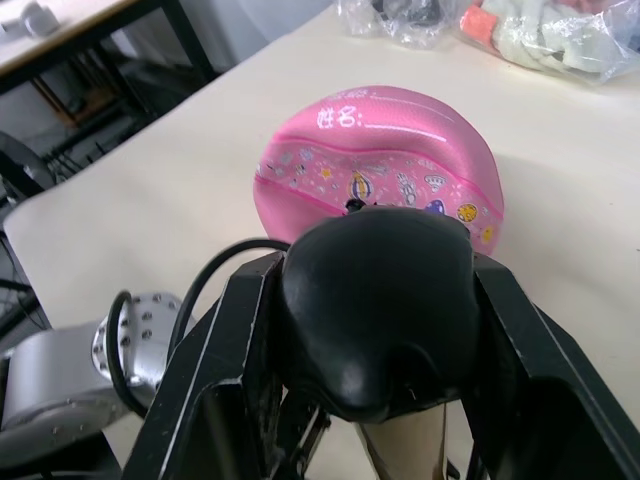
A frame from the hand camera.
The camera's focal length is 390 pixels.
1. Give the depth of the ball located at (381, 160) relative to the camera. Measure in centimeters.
approx. 25.8 cm
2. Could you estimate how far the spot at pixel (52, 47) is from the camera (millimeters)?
approx. 1070 mm
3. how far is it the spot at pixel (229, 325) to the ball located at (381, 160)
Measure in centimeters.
approx. 21.3 cm
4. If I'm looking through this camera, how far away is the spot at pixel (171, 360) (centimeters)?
approx. 6.0 cm
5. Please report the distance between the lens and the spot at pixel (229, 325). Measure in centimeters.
approx. 6.3 cm
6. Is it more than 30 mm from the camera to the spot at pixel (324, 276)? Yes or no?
yes
